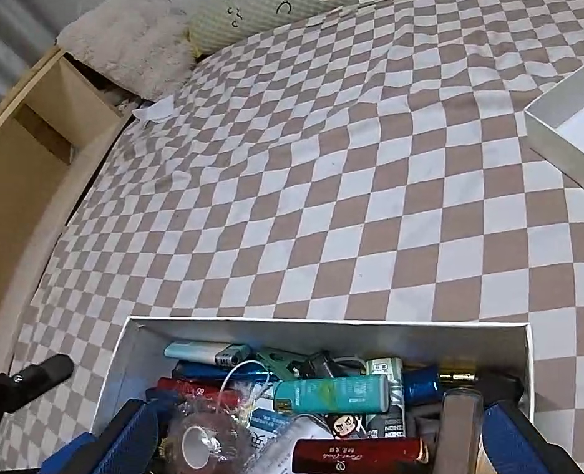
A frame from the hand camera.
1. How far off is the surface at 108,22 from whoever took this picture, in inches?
30.0 in
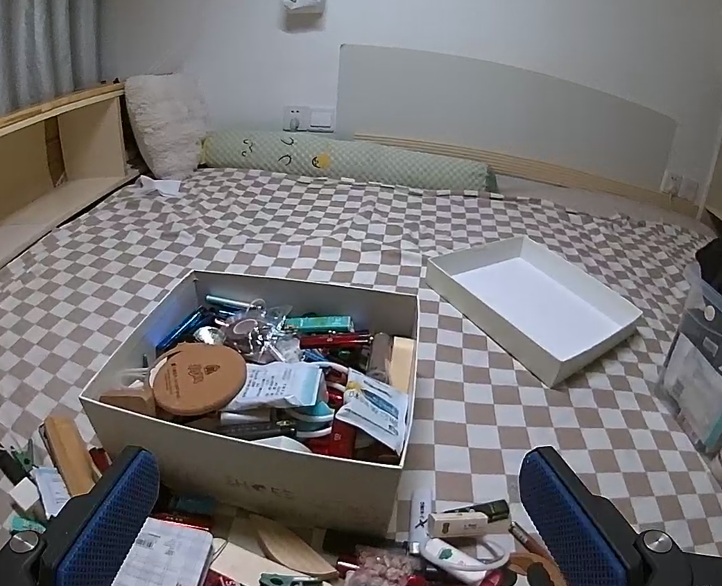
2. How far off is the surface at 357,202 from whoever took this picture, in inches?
43.2 in
